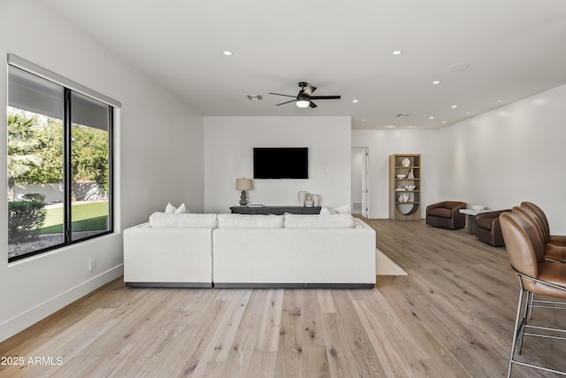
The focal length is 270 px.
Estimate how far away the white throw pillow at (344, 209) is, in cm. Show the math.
Endpoints: (334, 209), (351, 209)
Actual span ~ 21.1 cm
Span in pixels = 351 - 334 = 17 px
Distance from the camera = focal length * actual span / span in pixels = 270 * 21.1 / 17 = 335.1 cm
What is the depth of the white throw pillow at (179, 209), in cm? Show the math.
Endpoints: (164, 211), (189, 211)
Actual span ~ 32.3 cm
Span in pixels = 189 - 164 = 25 px
Distance from the camera = focal length * actual span / span in pixels = 270 * 32.3 / 25 = 348.8 cm
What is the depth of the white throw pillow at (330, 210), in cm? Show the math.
Endpoints: (319, 213), (337, 212)
Actual span ~ 22.1 cm
Span in pixels = sqrt((337 - 319)**2 + (213 - 212)**2) = 18 px
Distance from the camera = focal length * actual span / span in pixels = 270 * 22.1 / 18 = 331.5 cm
